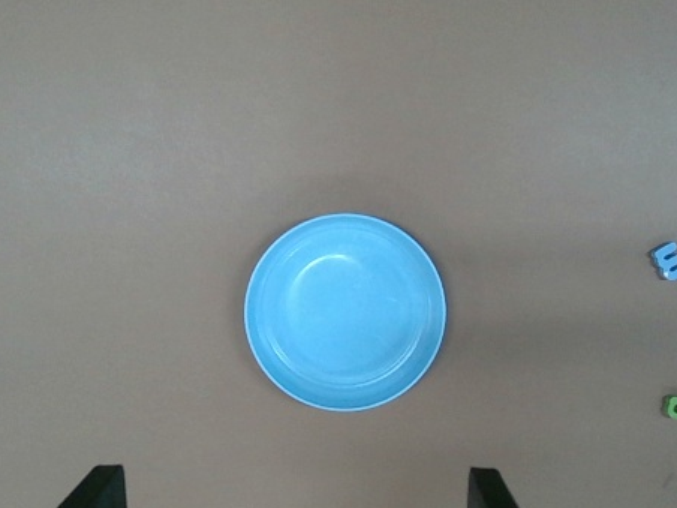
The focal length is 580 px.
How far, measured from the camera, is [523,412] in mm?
613

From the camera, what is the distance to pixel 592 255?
1.964ft

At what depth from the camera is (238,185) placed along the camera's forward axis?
1.920 ft

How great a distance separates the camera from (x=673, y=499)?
626 mm

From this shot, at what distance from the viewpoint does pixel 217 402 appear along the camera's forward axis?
23.85 inches

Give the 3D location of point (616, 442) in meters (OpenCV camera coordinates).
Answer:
(0.301, 0.204, 0.618)

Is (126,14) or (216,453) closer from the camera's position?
(126,14)

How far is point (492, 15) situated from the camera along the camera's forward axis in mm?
576

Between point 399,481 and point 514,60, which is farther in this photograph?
point 399,481

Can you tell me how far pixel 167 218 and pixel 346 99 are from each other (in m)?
0.21

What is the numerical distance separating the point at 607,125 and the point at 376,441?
401mm

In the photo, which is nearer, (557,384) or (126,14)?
(126,14)

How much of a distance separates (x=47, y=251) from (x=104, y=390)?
0.16 metres

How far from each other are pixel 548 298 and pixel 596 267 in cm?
5.9

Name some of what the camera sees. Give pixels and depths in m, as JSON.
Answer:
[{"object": "blue plate", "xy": [346, 310], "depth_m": 0.594}]

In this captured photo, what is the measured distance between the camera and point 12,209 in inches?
22.96

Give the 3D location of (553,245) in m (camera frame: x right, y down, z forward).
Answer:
(0.220, -0.009, 0.597)

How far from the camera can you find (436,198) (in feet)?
1.94
